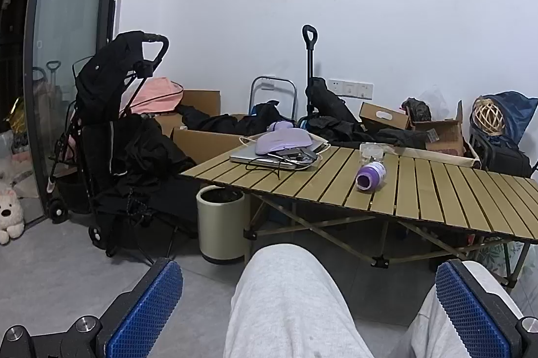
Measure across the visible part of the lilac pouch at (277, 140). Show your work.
Real size ≈ 18.4 cm
Endpoints: (256, 144), (309, 135)
Size in the image = √((309 − 256)² + (144 − 135)²) = 54 px
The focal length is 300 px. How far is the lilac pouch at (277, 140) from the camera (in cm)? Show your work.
Distance = focal length × real size ÷ size in the image = 300 × 18.4 ÷ 54 = 102.2 cm
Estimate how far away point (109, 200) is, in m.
0.986
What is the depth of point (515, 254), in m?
0.731
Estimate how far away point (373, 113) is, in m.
1.268
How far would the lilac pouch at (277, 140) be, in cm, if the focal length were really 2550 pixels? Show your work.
Distance = focal length × real size ÷ size in the image = 2550 × 18.4 ÷ 54 = 868.9 cm
